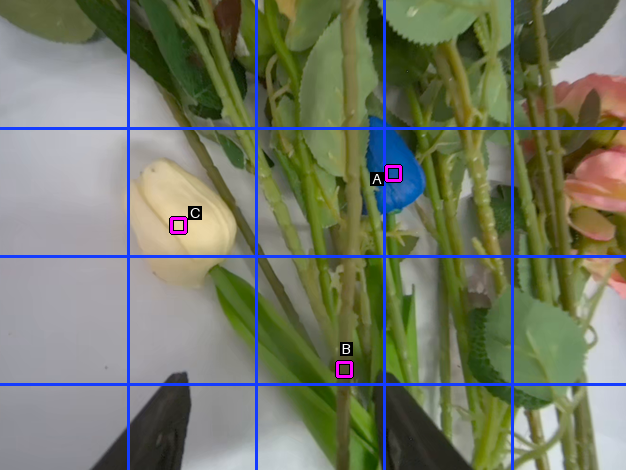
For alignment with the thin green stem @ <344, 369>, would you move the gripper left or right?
right

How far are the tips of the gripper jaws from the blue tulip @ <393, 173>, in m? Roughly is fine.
0.09 m

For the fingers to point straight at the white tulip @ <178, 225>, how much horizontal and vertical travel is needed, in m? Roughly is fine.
0.03 m left and 0.04 m up

